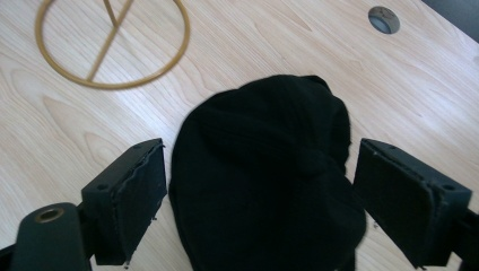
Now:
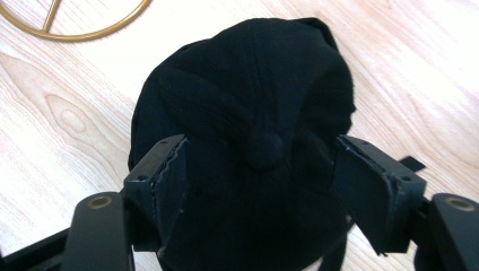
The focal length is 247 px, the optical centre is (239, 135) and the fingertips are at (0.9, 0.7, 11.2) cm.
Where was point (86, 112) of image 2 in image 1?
[120, 148]
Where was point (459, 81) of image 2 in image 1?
[420, 124]
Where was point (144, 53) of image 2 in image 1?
[173, 100]
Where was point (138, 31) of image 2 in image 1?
[168, 82]
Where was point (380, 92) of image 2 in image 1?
[363, 132]
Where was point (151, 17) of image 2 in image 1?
[179, 72]
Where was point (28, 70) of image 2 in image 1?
[71, 112]
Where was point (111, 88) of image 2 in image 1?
[144, 128]
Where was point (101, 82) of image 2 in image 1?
[135, 123]
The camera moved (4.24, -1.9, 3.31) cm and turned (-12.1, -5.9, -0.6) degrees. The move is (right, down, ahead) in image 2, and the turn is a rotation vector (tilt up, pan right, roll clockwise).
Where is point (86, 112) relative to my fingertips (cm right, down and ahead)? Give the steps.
Same point in image 1: (120, 148)
Lens distortion: small
With the camera's turn undone = (120, 148) rotated by (12.1, 5.9, 0.6) degrees = (149, 95)
Shift in x = 149 - 86 = 63 px
Pixels from centre = 149 - 239 = -90 px
Depth = (focal length · move right - pixels from centre · move ahead) / shift = (247 · 4.24 - (-90) · 3.31) / 63 = (1047.28 - (-297.9)) / 63 = 1345.18 / 63 = 21.4 cm
Right of the camera = (x - centre x) · depth / focal length = (86 - 239) · 21.4 / 247 = -13.3 cm
Down from the camera = (y - centre y) · depth / focal length = (112 - 135) · 21.4 / 247 = -2.0 cm
From the fingertips = (right, down, depth) - fingertips = (-13.3, -2.0, 21.4) - (0.9, 0.7, 11.2) = (-14.2, -2.7, 10.2) cm
Between the fingers? no
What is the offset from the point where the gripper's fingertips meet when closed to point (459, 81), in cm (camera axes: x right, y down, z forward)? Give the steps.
Same point in image 1: (420, 124)
Lens distortion: small, but there's too little parallax to triangulate reliably
Depth ≈ 23.5 cm
Right of the camera ≈ 21.2 cm
Down from the camera ≈ -5.2 cm
From the fingertips = (right, down, depth) - fingertips = (21.2, -5.2, 23.5) - (0.9, 0.7, 11.2) = (20.3, -5.9, 12.3) cm
Between the fingers? no
